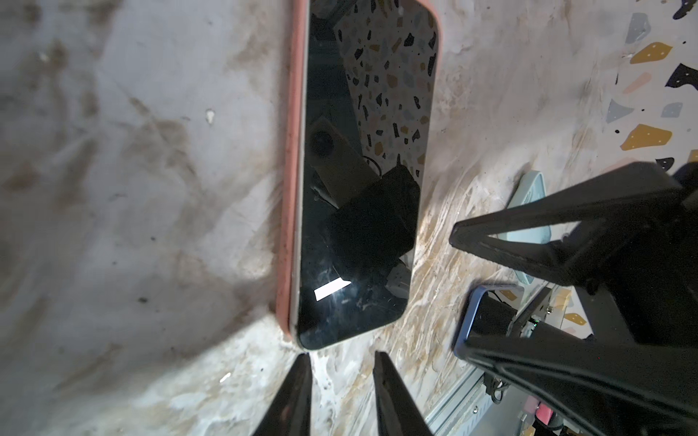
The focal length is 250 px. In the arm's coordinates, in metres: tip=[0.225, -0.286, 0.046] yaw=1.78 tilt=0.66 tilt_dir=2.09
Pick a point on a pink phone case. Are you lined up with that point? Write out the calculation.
Pink phone case: pixel (290, 188)
Spot straight below the gripper: (314, 340)
Gap right in the picture ≈ -0.004 m
Gap up in the picture ≈ 0.062 m
Picture right, in the arm's axes = (cos(yaw), sin(yaw)) = (cos(1.78), sin(1.78)) = (-0.208, 0.978)
Picture up, in the arm's axes = (-sin(yaw), cos(yaw)) = (-0.978, -0.208)
Move = gap right × picture right + gap up × picture up = -0.004 × (-0.208, 0.978) + 0.062 × (-0.978, -0.208) = (-0.060, -0.017) m
Goal = tip + move = (0.225, -0.286) + (-0.060, -0.017) = (0.165, -0.303) m
Distance to move = √((-0.060)² + (-0.017)²) = 0.062 m
Lined up (within 0.02 m)? 0.062 ≥ 0.02, so no
